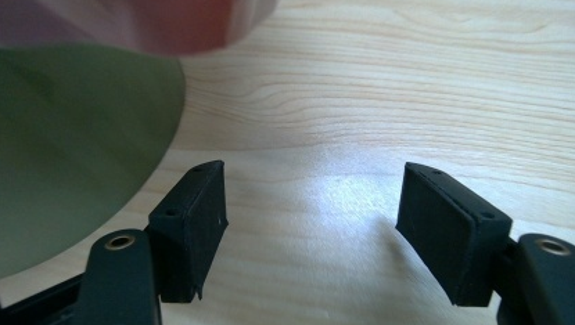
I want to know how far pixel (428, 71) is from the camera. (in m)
Around 0.153 m
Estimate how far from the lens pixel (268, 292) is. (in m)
Around 0.109 m
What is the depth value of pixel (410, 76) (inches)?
Around 6.0 in
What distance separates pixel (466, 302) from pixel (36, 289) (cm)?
Around 12.8 cm
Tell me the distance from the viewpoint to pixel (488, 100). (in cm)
Around 14.1 cm
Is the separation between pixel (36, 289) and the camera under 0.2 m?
Yes
